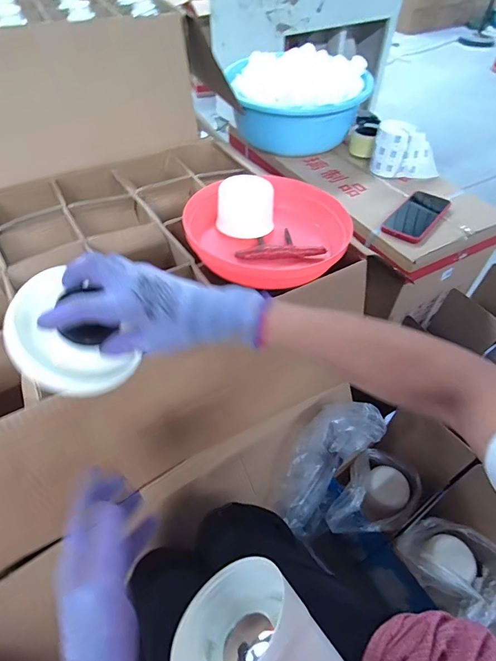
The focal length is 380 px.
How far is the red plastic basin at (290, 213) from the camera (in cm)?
55.1
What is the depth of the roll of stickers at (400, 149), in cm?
85.9
